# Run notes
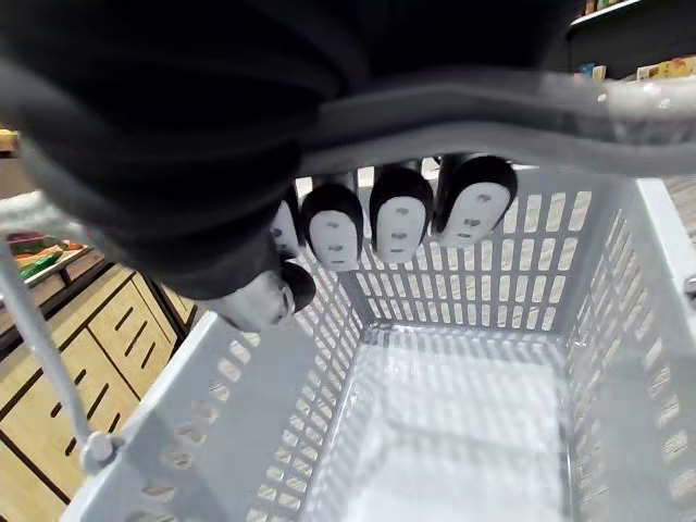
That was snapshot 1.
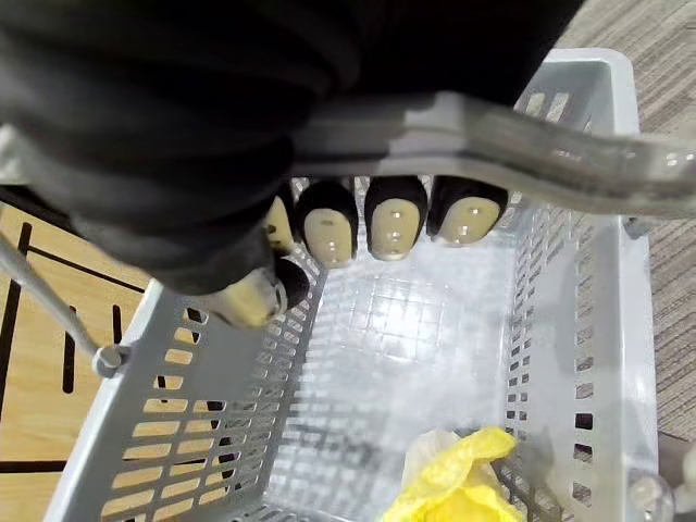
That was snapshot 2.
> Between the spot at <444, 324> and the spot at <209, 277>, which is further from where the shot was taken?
the spot at <444, 324>
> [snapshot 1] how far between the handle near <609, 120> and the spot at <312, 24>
~5.1 cm
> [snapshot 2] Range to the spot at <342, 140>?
~6.2 cm
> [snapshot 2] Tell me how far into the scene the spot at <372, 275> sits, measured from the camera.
~35.2 cm
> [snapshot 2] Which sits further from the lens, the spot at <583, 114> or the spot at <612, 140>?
the spot at <583, 114>
